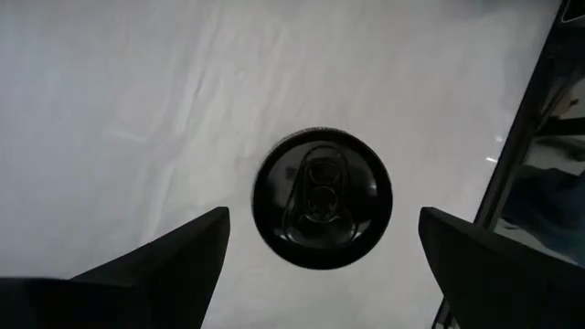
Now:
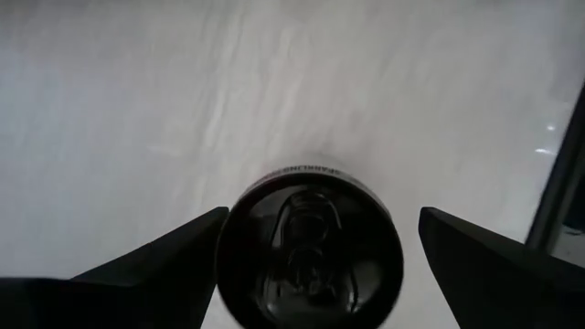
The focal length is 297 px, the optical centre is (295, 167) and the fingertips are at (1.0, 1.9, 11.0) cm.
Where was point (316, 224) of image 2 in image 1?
[331, 169]
